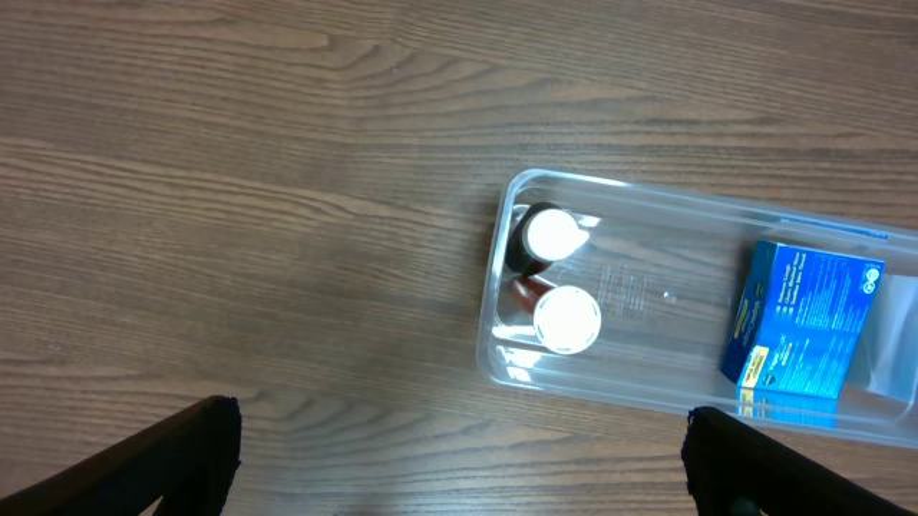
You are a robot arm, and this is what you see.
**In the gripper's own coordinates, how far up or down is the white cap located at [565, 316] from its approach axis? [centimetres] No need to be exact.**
Move the gripper 6 cm down.

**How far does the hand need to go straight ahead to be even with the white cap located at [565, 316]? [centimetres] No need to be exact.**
Roughly 13 cm ahead of the tips.

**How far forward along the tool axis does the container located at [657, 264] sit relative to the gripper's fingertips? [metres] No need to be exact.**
Around 0.27 m forward.

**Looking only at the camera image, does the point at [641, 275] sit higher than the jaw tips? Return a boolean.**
True.

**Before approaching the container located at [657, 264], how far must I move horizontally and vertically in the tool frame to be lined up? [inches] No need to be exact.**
It's 6 in right and 4 in down.

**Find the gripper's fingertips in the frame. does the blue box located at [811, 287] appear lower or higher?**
In the frame, the blue box located at [811, 287] appears higher than the gripper's fingertips.

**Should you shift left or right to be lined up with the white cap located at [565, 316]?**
Right for the white cap located at [565, 316].

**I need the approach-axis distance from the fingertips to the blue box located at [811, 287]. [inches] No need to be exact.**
Something like 9 in.

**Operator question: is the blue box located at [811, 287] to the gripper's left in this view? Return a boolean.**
False

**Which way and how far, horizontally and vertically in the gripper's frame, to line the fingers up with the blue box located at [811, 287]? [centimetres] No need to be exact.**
Go 26 cm right and 10 cm down.

